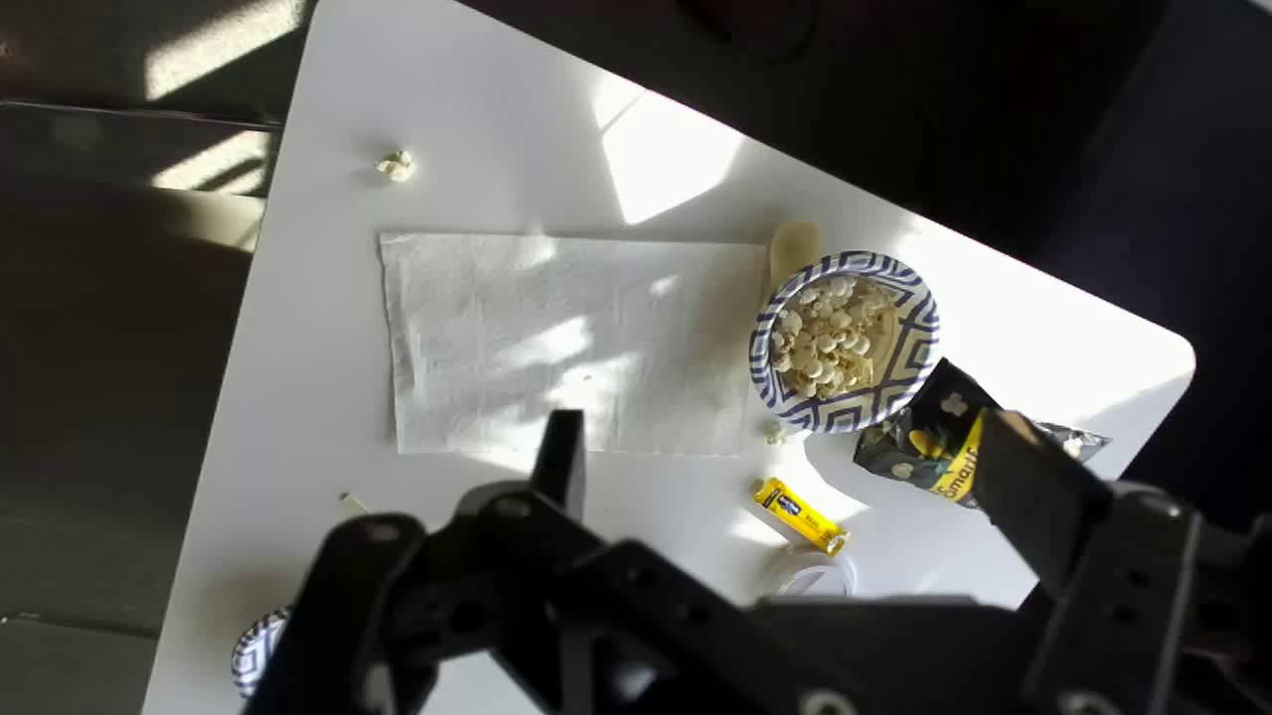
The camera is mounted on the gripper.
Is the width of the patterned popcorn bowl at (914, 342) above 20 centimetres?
no
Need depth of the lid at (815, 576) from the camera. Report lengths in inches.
~27.1 inches
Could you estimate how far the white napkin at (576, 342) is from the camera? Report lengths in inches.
~22.4 inches
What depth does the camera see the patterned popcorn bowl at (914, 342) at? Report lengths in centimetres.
~57.7 centimetres
